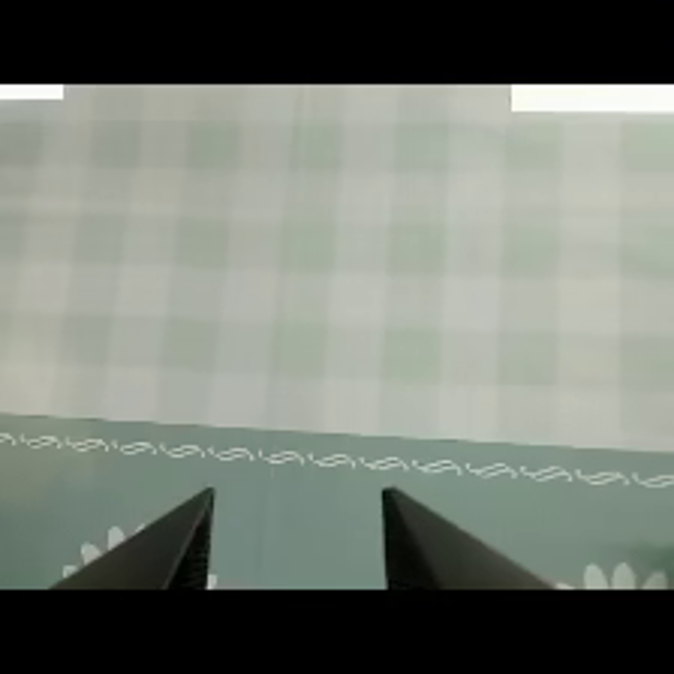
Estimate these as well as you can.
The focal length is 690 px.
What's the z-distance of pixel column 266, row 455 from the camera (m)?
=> 0.485 m
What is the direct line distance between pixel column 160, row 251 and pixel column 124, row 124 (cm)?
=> 11.3 cm
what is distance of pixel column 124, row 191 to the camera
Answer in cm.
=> 53.8 cm
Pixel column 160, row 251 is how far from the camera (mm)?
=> 524 mm
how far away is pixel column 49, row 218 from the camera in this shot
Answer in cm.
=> 54.2 cm
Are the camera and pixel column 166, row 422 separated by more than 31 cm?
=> Yes
